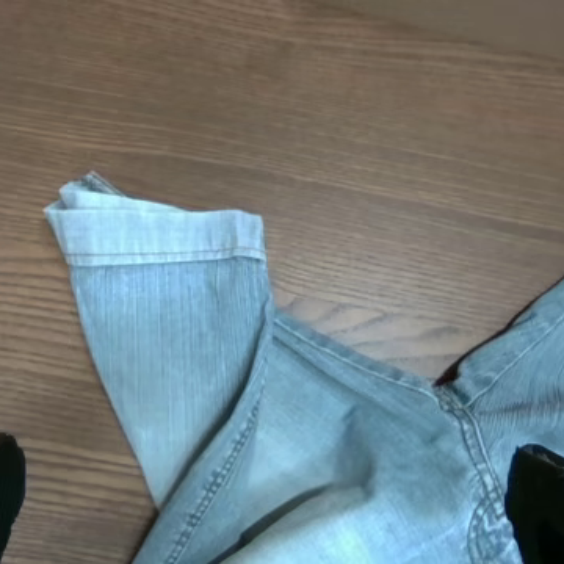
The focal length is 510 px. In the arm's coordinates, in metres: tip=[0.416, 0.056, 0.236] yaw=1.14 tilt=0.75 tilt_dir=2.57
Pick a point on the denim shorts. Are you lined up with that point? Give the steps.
Denim shorts: at (321, 461)
Where the gripper would land if it went straight down: (217, 441)
Error right in the picture: about 0.068 m
Error up in the picture: about -0.012 m
Picture right, in the arm's axes = (cos(yaw), sin(yaw)) = (cos(1.14), sin(1.14)) = (0.418, 0.909)
Picture up, in the arm's axes = (-sin(yaw), cos(yaw)) = (-0.909, 0.418)
Move = error right * picture right + error up * picture up = 0.068 * (0.418, 0.909) + (-0.012) * (-0.909, 0.418) = (0.039, 0.057) m
Target = tip + move = (0.416, 0.056) + (0.039, 0.057) = (0.455, 0.113) m
Length of the move = sqrt(0.039^2 + 0.057^2) = 0.069 m
Lined up (within 0.02 m)? 0.069 >= 0.02, so no
